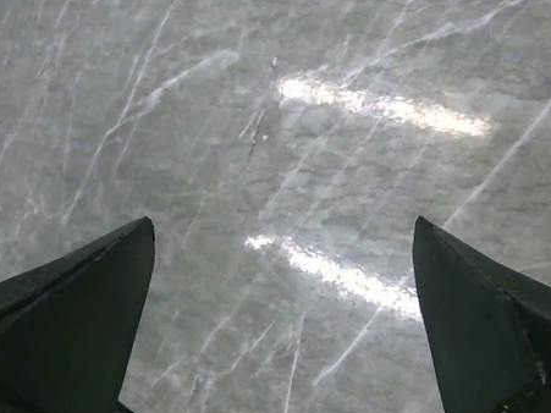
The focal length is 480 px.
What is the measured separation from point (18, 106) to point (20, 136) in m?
0.03

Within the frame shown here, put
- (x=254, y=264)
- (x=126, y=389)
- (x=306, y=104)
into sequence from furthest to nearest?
(x=126, y=389) → (x=254, y=264) → (x=306, y=104)

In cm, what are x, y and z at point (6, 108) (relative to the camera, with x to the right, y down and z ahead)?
(-29.7, -10.9, 53.4)

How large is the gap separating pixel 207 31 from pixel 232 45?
0.03 metres

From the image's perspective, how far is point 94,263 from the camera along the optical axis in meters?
0.11

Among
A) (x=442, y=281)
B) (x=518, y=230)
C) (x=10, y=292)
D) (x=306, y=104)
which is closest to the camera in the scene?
(x=10, y=292)

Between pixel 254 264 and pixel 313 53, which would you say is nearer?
pixel 313 53

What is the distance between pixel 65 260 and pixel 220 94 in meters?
0.28

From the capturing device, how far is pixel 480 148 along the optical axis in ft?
0.88

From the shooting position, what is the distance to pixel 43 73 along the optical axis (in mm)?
498

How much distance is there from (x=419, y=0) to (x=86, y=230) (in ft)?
1.15

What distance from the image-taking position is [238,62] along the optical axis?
0.36 meters

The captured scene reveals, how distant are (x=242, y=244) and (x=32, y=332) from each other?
0.902ft

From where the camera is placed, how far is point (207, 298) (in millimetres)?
378

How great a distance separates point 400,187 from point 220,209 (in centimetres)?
14.2

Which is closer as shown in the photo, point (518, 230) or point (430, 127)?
point (518, 230)

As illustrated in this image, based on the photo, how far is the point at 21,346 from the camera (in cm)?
8.3

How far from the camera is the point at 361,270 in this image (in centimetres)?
31.0

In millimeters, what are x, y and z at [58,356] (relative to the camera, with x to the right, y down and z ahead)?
(-41, 28, 95)

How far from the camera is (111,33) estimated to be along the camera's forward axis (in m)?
0.44

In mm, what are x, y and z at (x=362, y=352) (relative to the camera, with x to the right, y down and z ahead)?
(55, 93, 310)

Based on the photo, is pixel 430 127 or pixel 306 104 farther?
pixel 306 104

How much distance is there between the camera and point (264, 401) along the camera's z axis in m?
0.35
